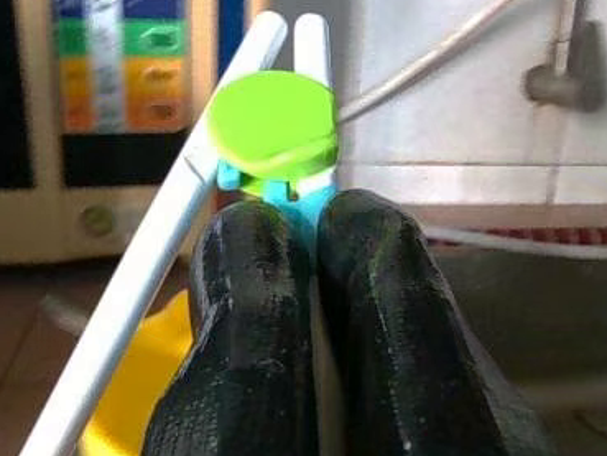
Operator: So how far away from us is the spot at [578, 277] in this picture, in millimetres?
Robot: 534 millimetres.
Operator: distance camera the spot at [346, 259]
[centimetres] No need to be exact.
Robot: 9 centimetres.
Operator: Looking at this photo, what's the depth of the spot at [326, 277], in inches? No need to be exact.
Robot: 4 inches.
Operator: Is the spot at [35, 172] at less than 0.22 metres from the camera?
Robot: No.
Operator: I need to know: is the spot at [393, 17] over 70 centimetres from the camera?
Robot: No.
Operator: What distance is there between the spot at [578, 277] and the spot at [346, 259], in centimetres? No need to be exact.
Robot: 50 centimetres.
